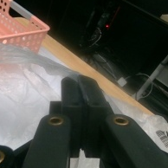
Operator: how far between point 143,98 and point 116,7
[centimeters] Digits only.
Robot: 93.9
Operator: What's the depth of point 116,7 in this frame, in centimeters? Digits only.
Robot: 193.7
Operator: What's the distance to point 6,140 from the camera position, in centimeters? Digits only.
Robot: 25.9
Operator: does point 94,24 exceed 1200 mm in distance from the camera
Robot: yes
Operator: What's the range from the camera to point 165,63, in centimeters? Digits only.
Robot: 155.1
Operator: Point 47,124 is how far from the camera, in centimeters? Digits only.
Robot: 6.9
